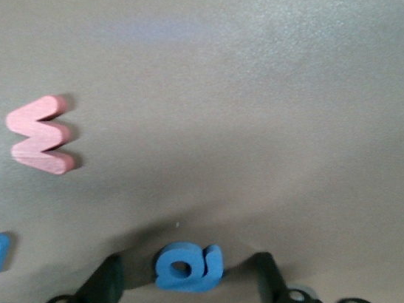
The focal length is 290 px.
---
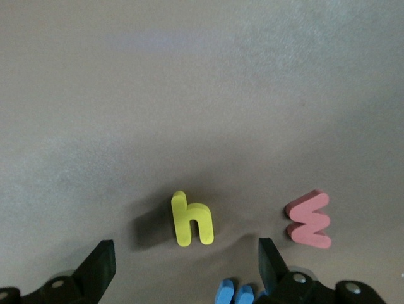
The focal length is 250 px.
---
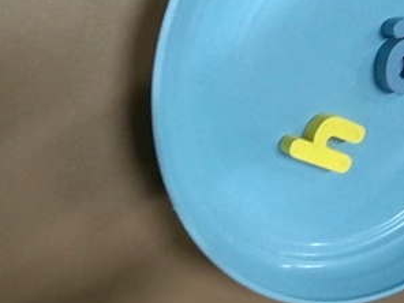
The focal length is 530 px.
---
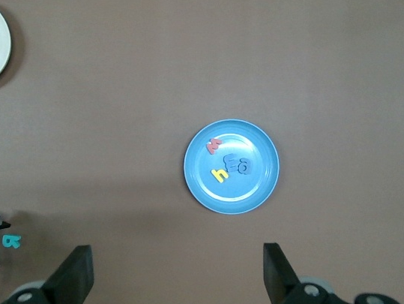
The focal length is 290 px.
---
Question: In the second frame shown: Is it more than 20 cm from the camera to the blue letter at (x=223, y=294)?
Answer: no

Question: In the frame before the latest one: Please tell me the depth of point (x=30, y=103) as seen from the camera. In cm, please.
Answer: 19.1 cm

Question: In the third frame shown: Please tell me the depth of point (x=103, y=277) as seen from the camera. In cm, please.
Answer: 22.0 cm

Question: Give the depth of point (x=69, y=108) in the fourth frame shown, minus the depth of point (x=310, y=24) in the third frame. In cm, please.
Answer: 39.6 cm

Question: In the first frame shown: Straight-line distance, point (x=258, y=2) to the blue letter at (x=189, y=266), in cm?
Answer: 12.9 cm

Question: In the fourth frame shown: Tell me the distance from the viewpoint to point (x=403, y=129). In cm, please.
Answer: 63.4 cm

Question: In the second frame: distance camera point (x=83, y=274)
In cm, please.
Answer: 11.3 cm

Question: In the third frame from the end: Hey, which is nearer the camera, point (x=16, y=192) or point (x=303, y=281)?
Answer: point (x=303, y=281)

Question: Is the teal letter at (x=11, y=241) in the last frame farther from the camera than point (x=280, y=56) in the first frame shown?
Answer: yes

